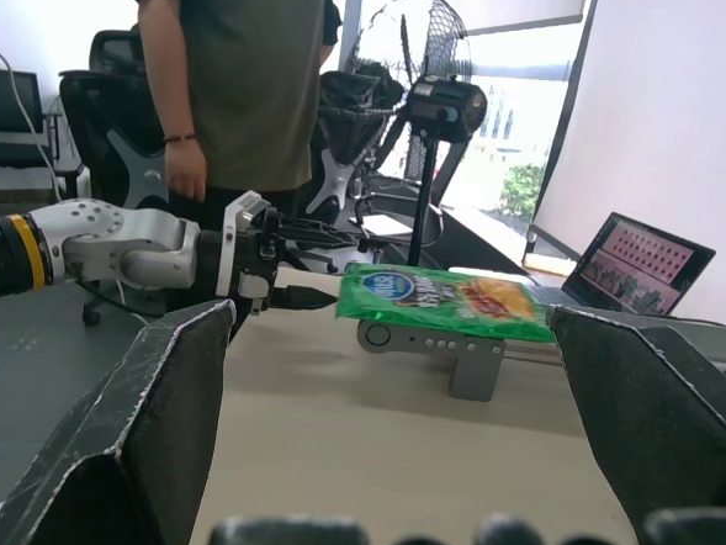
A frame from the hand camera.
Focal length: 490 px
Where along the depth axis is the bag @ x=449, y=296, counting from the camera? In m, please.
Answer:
Close to 0.466 metres.
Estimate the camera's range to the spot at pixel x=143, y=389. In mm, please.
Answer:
Around 64 millimetres.
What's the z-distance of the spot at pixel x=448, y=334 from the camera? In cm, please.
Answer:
Depth: 41.7 centimetres.
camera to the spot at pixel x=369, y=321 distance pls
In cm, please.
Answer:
41.1 centimetres from the camera.
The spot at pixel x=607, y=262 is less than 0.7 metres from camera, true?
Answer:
No
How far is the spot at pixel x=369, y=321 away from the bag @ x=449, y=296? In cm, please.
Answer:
Just about 9.6 centimetres.
